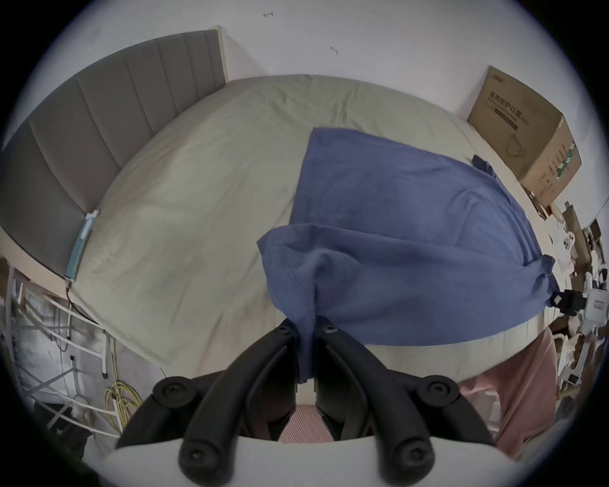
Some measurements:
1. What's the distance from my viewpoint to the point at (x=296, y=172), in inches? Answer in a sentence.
The camera is separated from the point at (x=296, y=172) by 9.7 in.
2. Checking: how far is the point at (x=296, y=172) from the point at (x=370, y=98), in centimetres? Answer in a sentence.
The vector from the point at (x=296, y=172) to the point at (x=370, y=98) has a length of 53.6 cm.
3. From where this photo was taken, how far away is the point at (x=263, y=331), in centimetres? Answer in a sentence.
The z-distance from the camera to the point at (x=263, y=331) is 14.4 cm.
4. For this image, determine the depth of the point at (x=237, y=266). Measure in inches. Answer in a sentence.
Seen from the camera, the point at (x=237, y=266) lies at a depth of 6.9 in.
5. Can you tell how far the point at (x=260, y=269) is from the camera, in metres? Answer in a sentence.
The point at (x=260, y=269) sits 0.174 m from the camera.
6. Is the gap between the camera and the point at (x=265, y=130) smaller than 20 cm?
No
